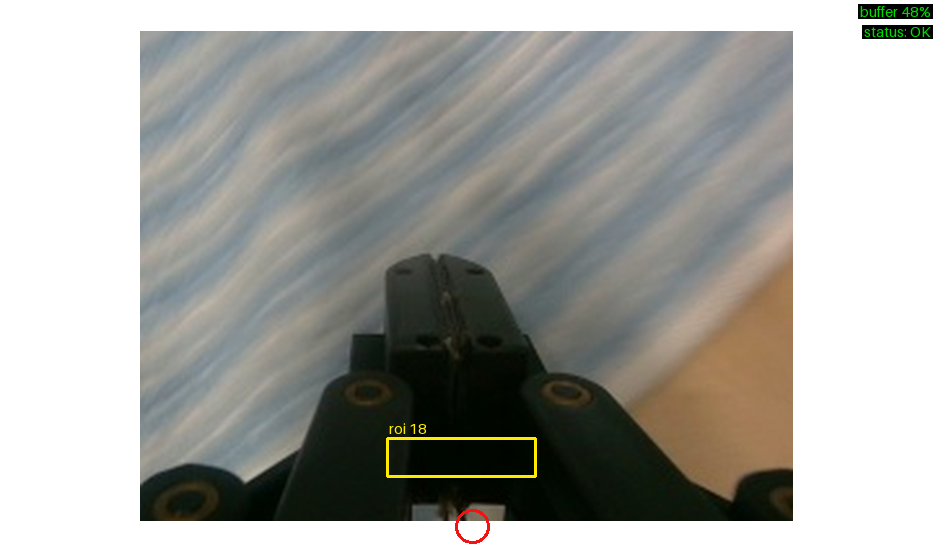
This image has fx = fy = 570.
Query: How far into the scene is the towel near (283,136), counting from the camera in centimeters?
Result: 13.4 cm
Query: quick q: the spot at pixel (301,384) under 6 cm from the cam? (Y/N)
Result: N
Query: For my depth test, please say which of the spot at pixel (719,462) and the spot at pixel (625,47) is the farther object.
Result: the spot at pixel (625,47)
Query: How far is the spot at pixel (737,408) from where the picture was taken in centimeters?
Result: 13.3 cm
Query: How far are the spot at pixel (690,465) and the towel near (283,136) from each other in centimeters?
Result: 11.9 cm
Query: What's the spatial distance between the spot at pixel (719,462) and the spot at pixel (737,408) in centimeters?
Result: 1.3 cm
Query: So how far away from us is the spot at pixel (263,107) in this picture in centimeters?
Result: 13.5 cm
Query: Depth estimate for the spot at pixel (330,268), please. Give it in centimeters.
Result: 12.7 cm
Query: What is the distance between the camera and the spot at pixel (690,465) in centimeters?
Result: 12.9 cm
